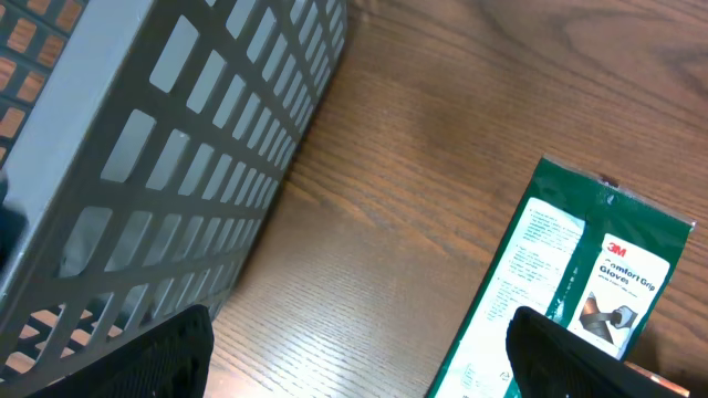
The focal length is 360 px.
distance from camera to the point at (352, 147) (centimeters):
35.5
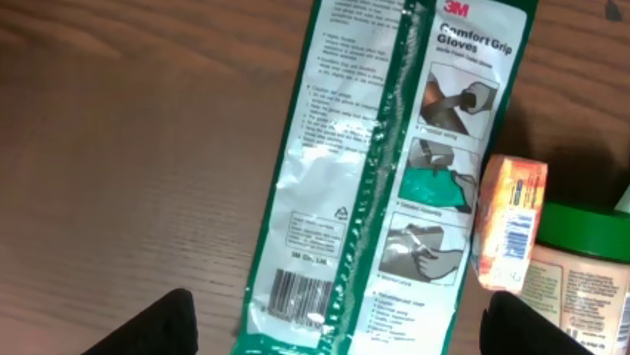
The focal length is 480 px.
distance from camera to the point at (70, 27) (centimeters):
30.0
